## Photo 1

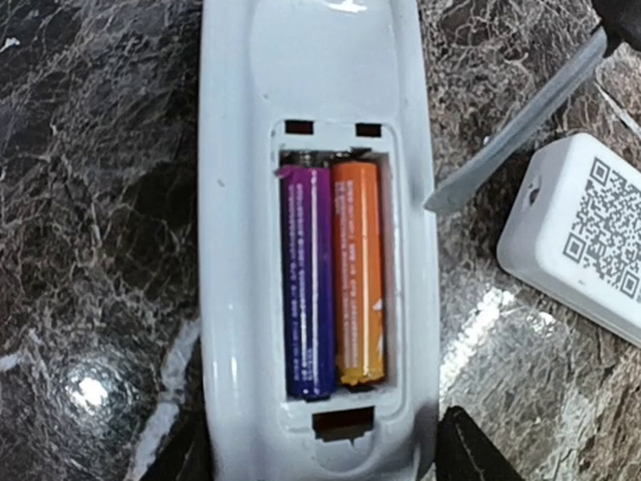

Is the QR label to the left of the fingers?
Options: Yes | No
No

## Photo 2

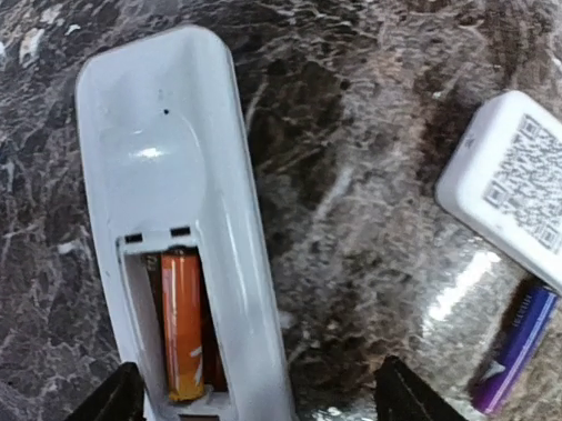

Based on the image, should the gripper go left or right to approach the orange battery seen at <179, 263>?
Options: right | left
left

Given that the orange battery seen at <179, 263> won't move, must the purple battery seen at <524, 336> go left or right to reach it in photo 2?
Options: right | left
left

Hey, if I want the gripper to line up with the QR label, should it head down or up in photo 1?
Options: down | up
up

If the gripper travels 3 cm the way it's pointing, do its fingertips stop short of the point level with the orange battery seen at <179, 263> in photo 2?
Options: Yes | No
No

